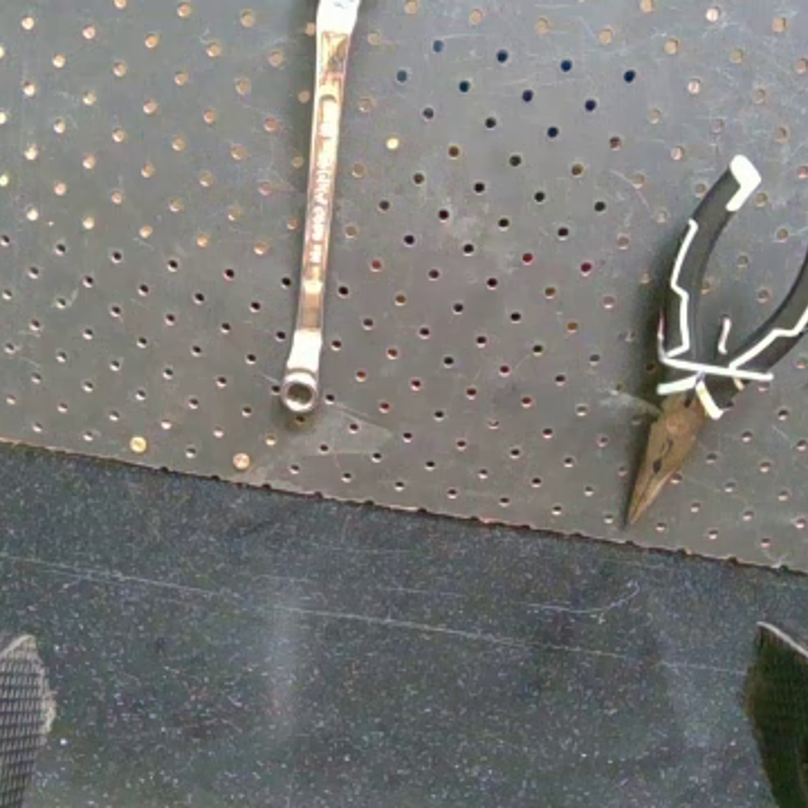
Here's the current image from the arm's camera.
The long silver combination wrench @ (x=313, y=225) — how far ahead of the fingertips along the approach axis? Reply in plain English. The remaining forward travel before the fingers are even with the long silver combination wrench @ (x=313, y=225) is 24.1 centimetres.
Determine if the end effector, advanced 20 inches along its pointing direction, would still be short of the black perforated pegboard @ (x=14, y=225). No.
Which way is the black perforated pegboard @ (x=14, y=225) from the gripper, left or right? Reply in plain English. To grasp the black perforated pegboard @ (x=14, y=225), the jaws have to slide left.
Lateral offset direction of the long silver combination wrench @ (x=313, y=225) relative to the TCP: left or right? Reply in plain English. The long silver combination wrench @ (x=313, y=225) lies to the gripper's left.
